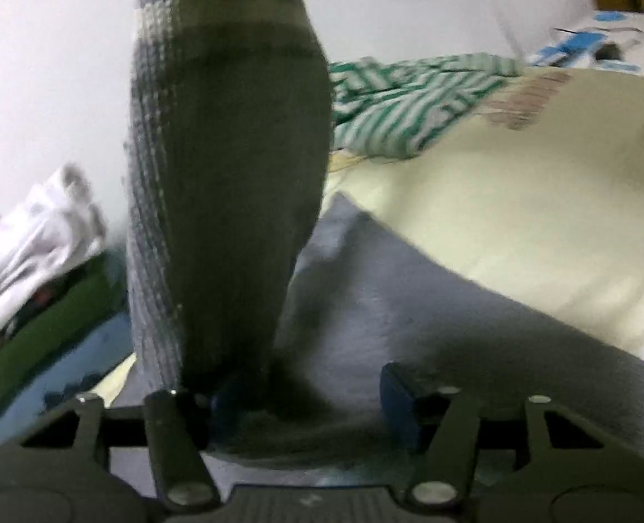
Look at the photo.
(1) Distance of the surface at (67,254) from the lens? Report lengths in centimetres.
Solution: ~24.8 centimetres
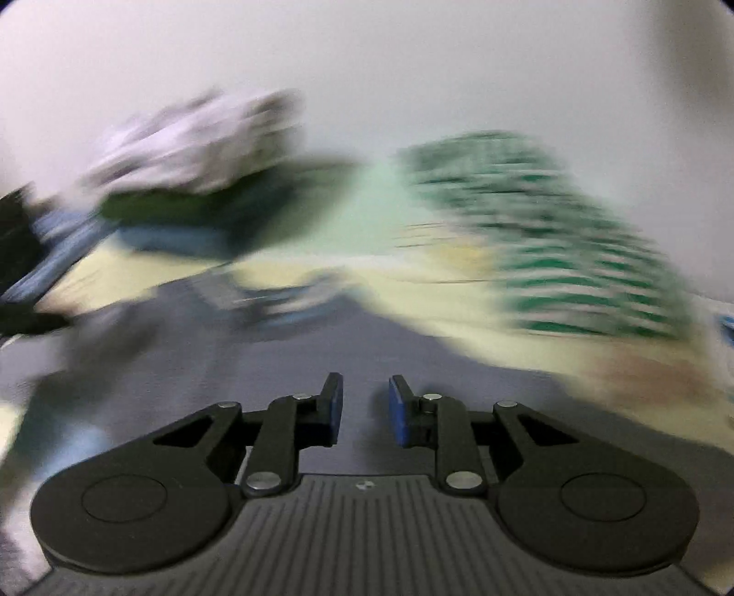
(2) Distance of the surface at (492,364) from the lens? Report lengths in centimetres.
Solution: ~21.8 centimetres
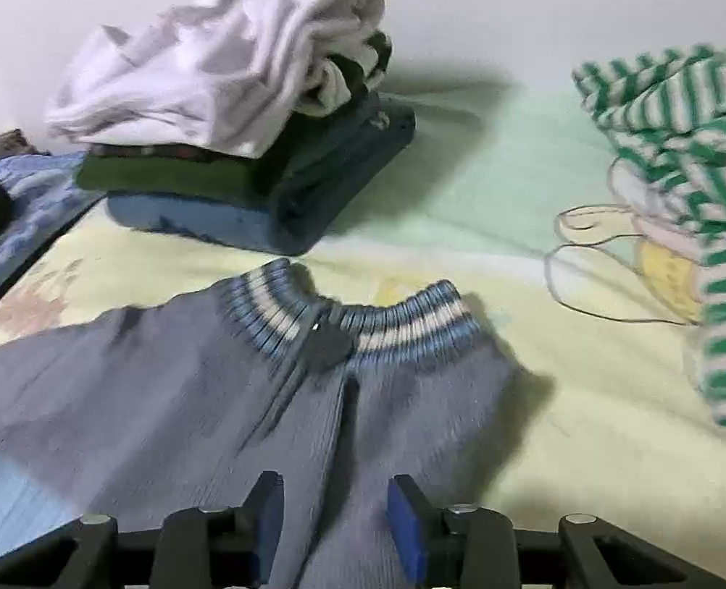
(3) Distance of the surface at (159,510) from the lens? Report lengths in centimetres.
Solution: ~22.6 centimetres
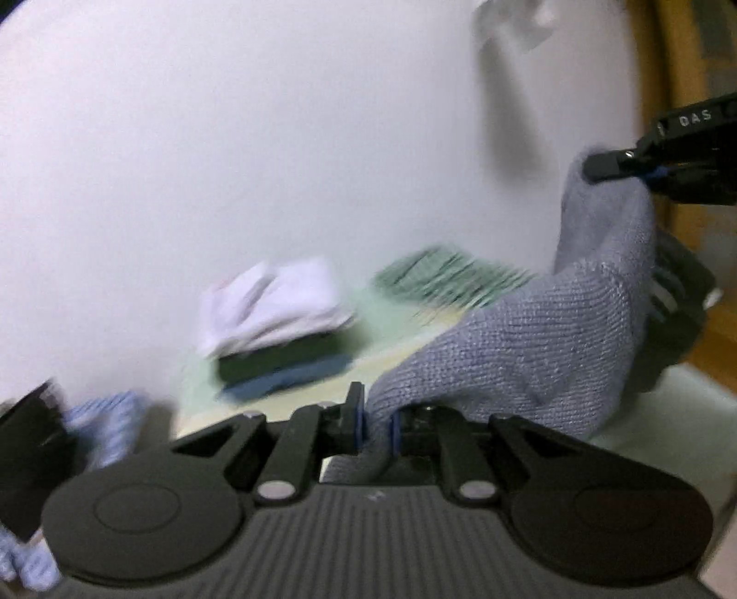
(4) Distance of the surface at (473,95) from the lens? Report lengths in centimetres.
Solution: ~70.7 centimetres
